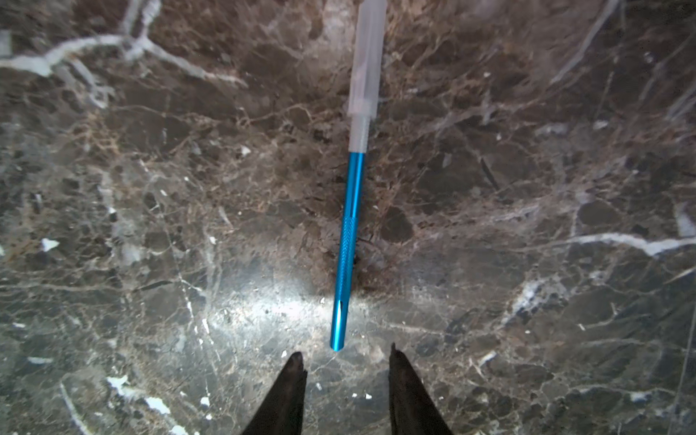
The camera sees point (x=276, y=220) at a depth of 0.121 m.
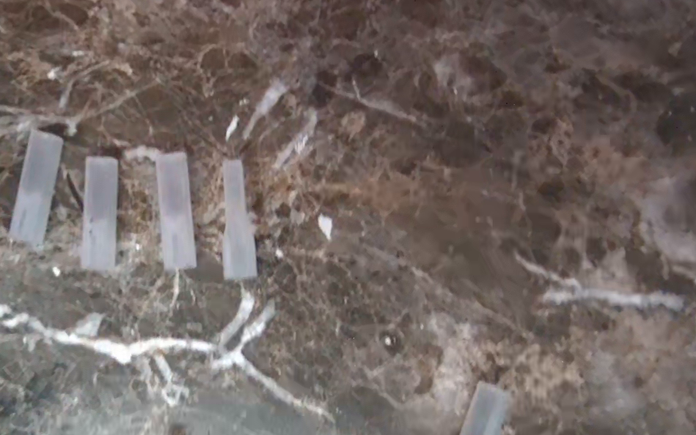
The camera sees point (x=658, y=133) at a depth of 0.200 m.
